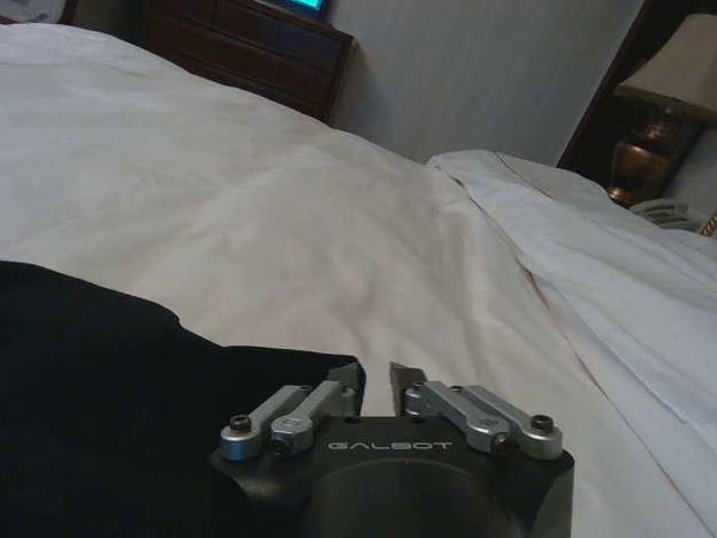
Estimate, in the real 3D scene, the distance from the spot at (401,194) to the spot at (13,341).
Around 0.594 metres, point to point.

The spot at (664,489) is how far from the spot at (201,120)?
Just about 0.733 metres.

How far is the spot at (658,247) located from the spot at (345,203)?
roughly 0.427 metres

